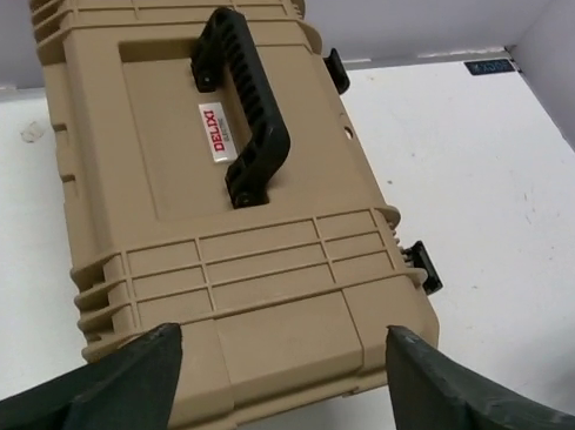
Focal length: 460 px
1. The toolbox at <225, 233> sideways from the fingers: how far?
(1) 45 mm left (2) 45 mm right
(1) 45 mm left
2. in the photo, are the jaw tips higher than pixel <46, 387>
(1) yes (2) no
(1) yes
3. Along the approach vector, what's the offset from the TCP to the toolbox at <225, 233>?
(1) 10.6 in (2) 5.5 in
(2) 5.5 in
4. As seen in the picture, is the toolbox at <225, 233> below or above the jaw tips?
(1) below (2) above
(2) above
